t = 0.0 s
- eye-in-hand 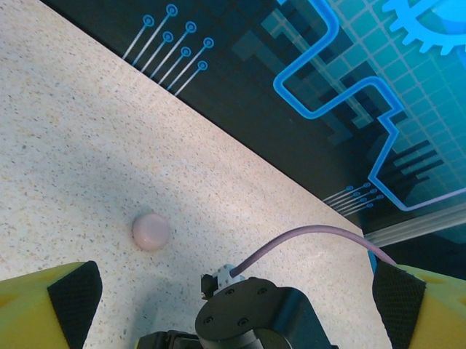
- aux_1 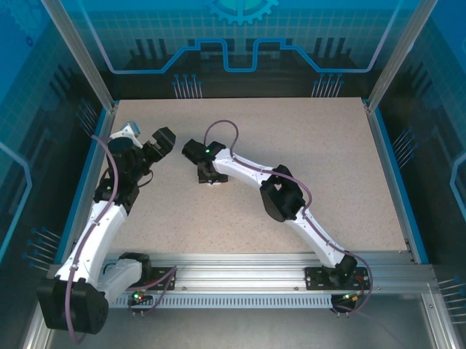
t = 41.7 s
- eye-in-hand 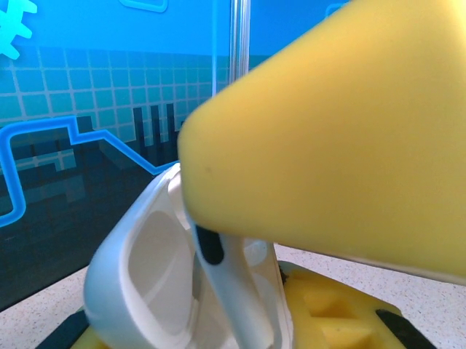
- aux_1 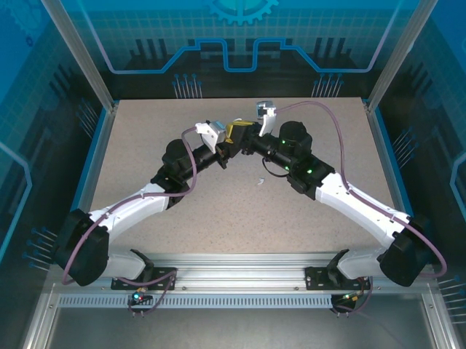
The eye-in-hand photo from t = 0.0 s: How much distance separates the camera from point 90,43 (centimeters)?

45.7

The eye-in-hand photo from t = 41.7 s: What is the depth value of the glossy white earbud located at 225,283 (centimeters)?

5.5

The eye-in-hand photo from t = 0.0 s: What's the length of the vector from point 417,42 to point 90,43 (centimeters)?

53.5

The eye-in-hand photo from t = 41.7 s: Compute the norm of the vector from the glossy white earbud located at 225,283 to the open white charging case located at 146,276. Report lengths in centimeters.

1.9

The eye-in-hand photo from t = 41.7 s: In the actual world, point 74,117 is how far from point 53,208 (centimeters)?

16.2

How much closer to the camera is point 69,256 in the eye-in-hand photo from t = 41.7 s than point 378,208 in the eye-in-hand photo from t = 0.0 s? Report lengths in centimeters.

29.2

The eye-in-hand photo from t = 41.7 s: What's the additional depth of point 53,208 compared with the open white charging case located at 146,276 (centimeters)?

42.8

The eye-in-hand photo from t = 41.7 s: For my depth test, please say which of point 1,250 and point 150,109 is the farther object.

point 150,109

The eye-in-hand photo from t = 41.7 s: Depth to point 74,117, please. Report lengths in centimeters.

48.4

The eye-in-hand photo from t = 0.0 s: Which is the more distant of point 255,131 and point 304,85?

point 255,131

